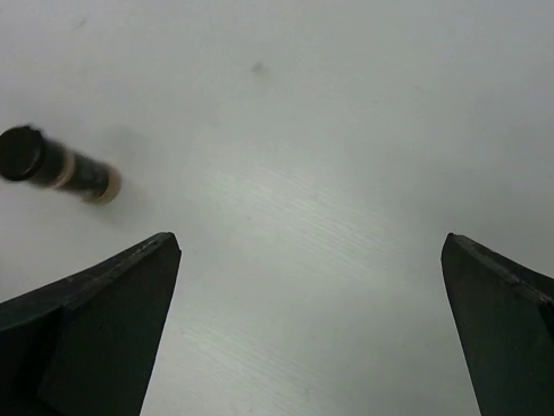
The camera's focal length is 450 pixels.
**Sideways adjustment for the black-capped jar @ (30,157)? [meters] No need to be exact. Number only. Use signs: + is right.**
-0.19

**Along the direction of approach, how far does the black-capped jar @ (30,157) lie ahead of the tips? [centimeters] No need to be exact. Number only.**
12

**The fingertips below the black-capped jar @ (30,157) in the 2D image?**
yes

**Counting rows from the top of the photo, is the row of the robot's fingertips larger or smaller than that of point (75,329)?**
smaller

